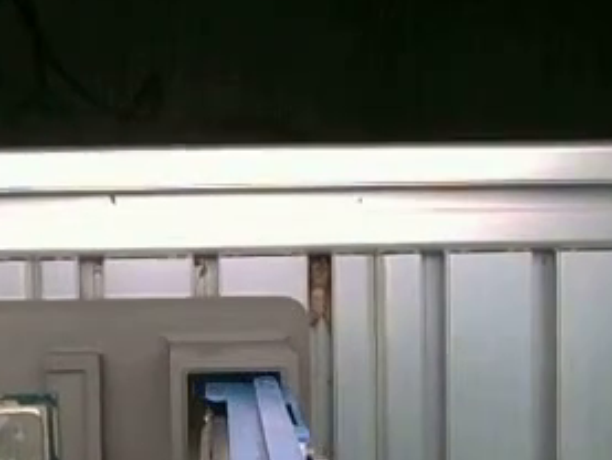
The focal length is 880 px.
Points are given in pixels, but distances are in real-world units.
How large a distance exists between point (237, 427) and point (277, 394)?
0.087 feet

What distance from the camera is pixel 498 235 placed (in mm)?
319

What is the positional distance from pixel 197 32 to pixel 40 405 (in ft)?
2.99

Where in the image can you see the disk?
(264,441)

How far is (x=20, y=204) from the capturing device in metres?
0.30

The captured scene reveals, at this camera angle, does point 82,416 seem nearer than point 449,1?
Yes

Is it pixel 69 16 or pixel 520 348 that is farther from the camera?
pixel 69 16

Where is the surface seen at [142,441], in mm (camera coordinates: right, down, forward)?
(-56, 72, 293)

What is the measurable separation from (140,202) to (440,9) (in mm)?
946

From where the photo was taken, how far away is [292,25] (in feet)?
3.77

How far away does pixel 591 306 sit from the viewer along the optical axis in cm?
32.3

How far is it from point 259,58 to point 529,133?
37.3 cm

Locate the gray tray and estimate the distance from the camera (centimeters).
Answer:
(113, 341), 29.3 centimeters

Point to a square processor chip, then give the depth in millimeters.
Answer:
[3,454], 276 millimeters

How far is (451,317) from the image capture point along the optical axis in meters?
0.32

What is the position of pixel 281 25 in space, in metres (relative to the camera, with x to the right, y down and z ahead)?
(-0.034, -0.267, 1.148)

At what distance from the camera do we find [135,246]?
302 millimetres

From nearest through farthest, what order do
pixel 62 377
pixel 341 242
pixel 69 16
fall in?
pixel 62 377 → pixel 341 242 → pixel 69 16

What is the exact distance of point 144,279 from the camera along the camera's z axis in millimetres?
302

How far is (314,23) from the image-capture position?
1.15 meters
